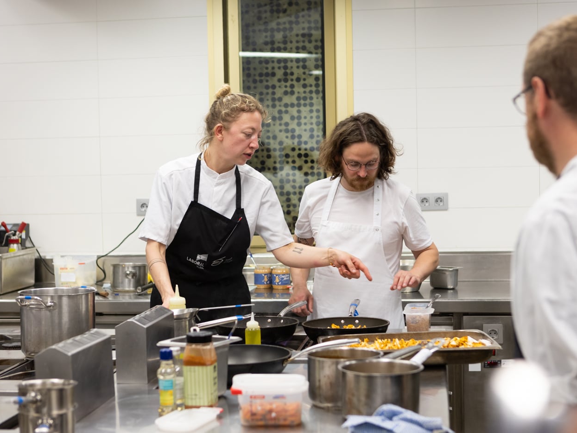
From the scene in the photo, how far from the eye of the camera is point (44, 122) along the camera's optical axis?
3.95m

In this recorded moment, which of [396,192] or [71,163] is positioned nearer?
[396,192]

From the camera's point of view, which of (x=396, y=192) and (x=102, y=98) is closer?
(x=396, y=192)

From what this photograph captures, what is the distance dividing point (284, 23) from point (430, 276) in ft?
5.88

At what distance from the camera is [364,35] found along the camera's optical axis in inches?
148

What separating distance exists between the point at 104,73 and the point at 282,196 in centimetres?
135

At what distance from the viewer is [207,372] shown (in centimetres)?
139

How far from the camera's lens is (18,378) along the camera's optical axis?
172cm

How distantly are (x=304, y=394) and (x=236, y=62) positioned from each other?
109 inches

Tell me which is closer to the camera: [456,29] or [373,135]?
[373,135]

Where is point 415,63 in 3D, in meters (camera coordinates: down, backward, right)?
(-0.91, -3.73, 0.76)

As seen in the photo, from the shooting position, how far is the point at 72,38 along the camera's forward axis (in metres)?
3.91

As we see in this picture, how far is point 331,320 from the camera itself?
212 centimetres

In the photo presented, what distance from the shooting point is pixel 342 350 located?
1.55 metres

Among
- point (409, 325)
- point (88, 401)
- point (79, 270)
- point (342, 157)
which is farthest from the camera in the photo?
point (79, 270)

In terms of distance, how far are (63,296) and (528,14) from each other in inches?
123

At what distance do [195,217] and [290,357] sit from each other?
39.0 inches

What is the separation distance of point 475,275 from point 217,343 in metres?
2.58

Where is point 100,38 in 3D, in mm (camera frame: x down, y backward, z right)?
(-1104, -3891, -1169)

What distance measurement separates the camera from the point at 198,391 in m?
1.40

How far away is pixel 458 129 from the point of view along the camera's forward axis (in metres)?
3.73

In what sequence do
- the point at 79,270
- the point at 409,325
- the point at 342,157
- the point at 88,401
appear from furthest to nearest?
the point at 79,270 > the point at 342,157 > the point at 409,325 > the point at 88,401

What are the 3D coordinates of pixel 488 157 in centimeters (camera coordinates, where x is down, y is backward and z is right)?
(-35, -372, 119)
